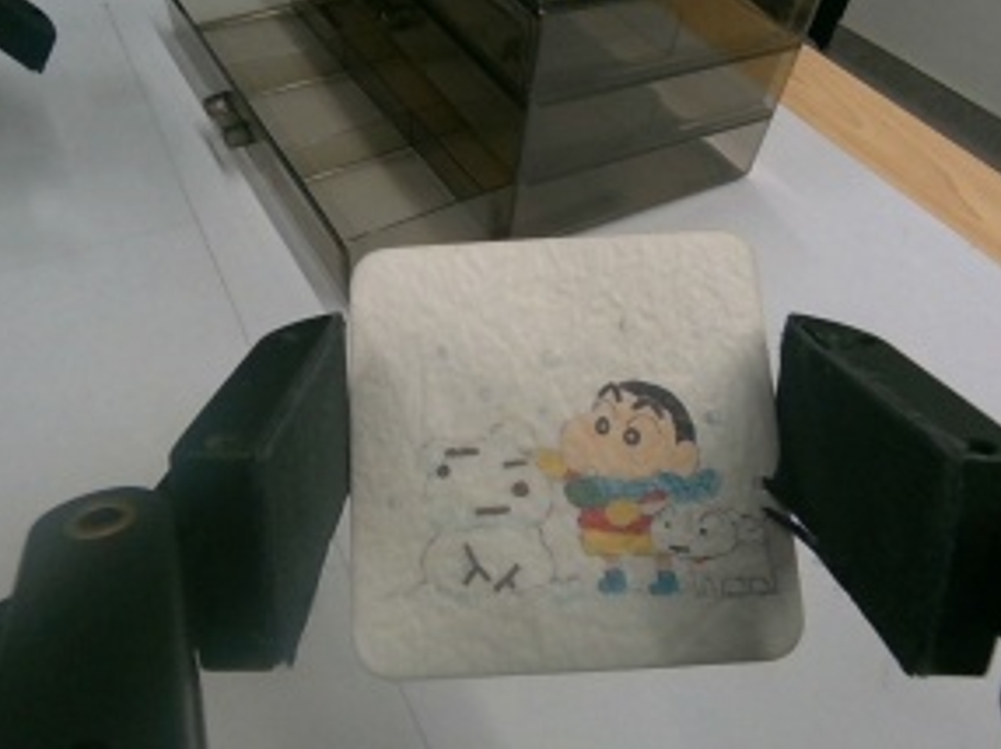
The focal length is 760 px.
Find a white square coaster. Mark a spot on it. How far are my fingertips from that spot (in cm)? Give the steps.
Where the fingertips would meet: at (555, 372), depth ≈ 11.2 cm
White square coaster: at (572, 547), depth ≈ 7.9 cm
Ahead = object depth - fingertip depth = 7.9 - 11.2 = -3.3 cm
Right of the fingertips ≈ -0.1 cm
Down from the fingertips ≈ 1.6 cm
Distance = sqrt(ahead^2 + right^2 + down^2) = sqrt((-3.3)^2 + (-0.1)^2 + 1.6^2) = 3.7 cm
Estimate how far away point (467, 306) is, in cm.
8.6
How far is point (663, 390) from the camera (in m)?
0.083
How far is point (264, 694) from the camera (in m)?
0.192
